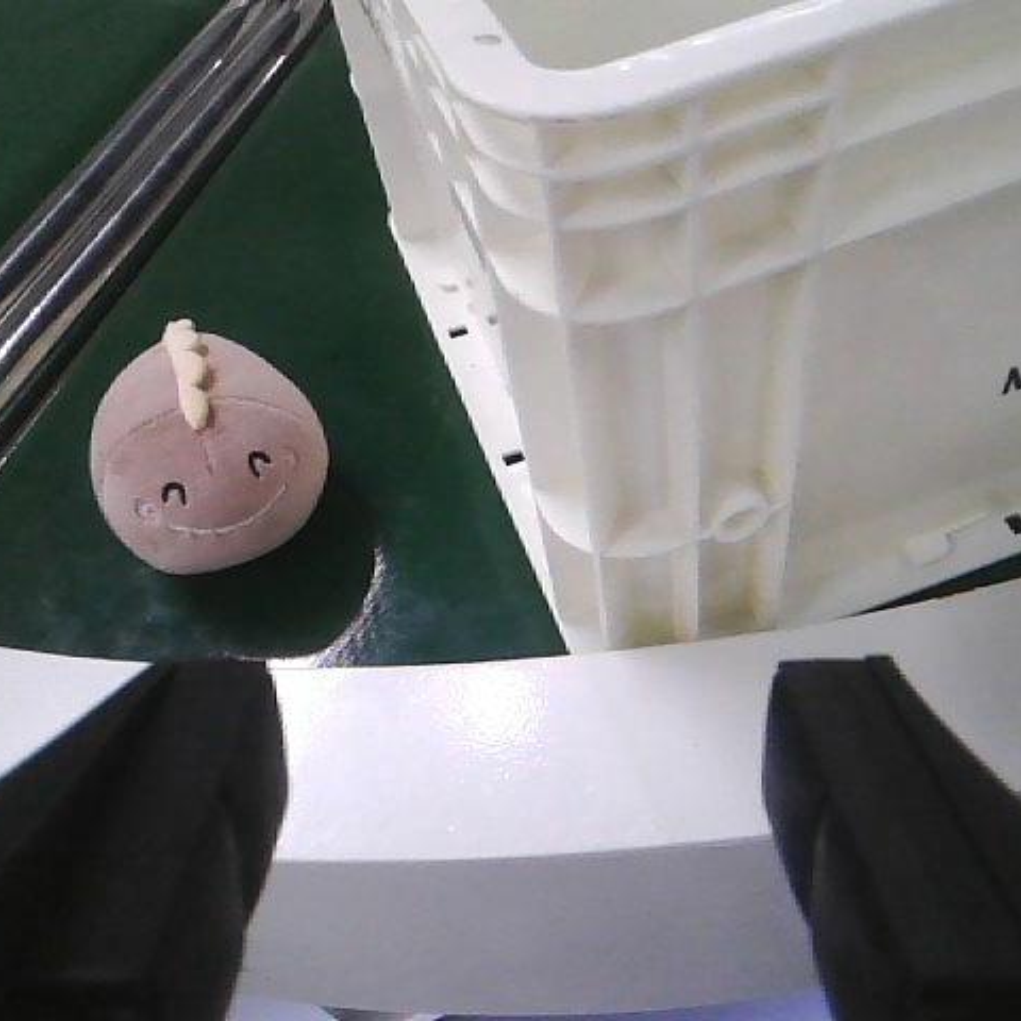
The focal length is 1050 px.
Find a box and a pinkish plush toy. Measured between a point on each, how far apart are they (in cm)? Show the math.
Box: pixel (762, 277), depth ~ 22.8 cm
Pinkish plush toy: pixel (205, 462), depth ~ 35.6 cm
Difference across the image ~ 16.4 cm
Depth difference = 35.6 - 22.8 = 12.8 cm
Distance = sqrt(difference across the image**2 + depth difference**2) = sqrt(16.4**2 + 12.8**2) = 20.8 cm
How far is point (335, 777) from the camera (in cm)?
30.7
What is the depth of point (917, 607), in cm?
31.7
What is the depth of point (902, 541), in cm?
35.7
